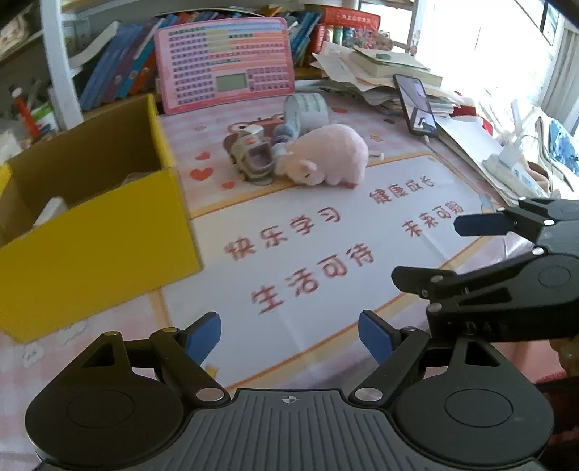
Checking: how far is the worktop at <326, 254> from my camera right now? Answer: approx. 278 mm
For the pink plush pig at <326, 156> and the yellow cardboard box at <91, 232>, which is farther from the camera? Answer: the pink plush pig
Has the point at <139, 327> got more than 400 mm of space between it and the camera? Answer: no
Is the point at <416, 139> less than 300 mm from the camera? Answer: no
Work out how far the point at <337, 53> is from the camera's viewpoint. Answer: approx. 600 mm
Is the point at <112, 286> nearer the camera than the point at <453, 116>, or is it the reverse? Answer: the point at <112, 286>
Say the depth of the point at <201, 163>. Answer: approx. 373 mm
